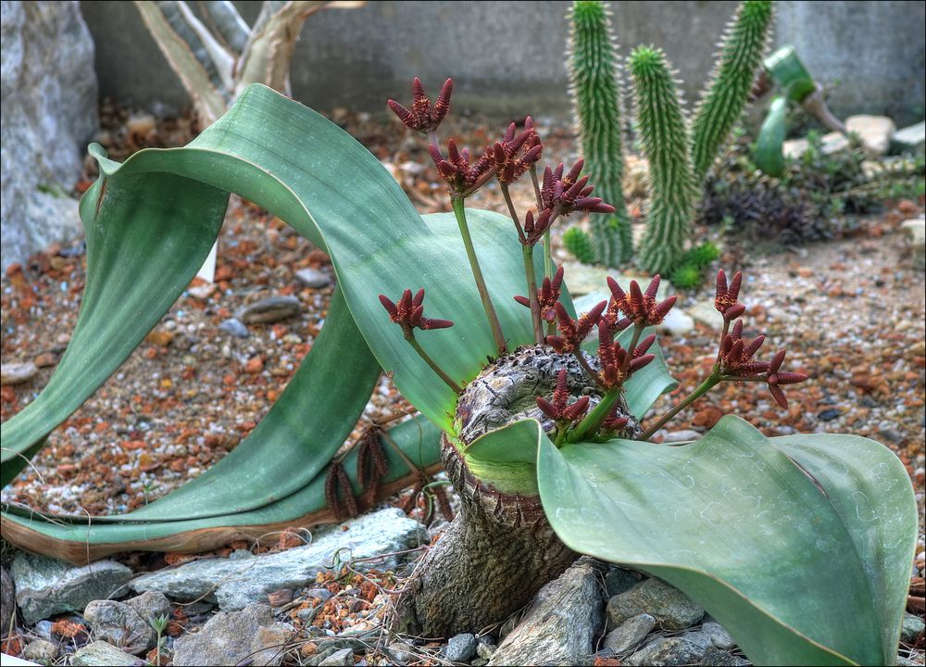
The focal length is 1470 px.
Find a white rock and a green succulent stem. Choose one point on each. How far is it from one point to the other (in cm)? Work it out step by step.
White rock: at (287, 563), depth ≈ 119.8 cm
Green succulent stem: at (662, 159), depth ≈ 182.6 cm
Gap across the image ≈ 56.3 cm
Depth gap = 182.6 − 119.8 = 62.8 cm
Straight-line distance = √(gap across the image² + depth gap²) = √(56.3² + 62.8²) = 84.3 cm
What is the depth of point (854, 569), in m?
0.837
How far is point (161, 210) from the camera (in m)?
1.143
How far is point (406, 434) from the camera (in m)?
1.243
